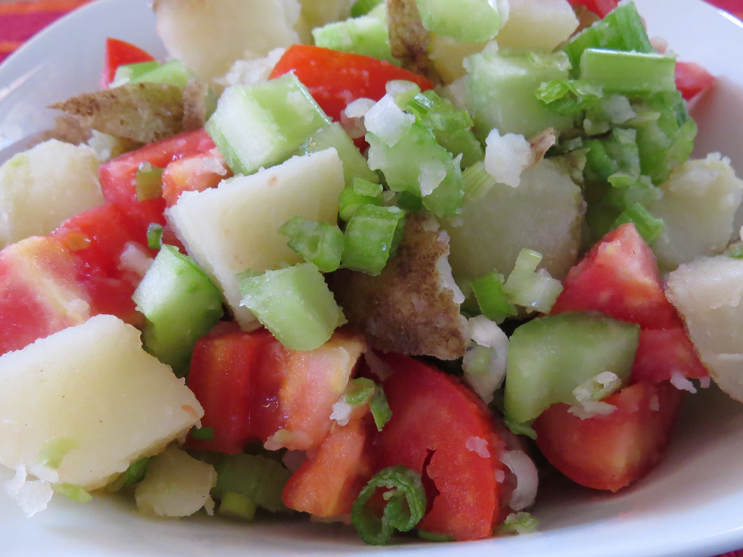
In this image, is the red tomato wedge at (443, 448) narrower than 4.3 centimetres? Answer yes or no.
Yes.

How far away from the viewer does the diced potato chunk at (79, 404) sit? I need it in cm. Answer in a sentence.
Its depth is about 13.1 centimetres.

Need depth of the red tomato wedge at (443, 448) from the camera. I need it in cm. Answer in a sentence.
The depth is 14.1 centimetres.

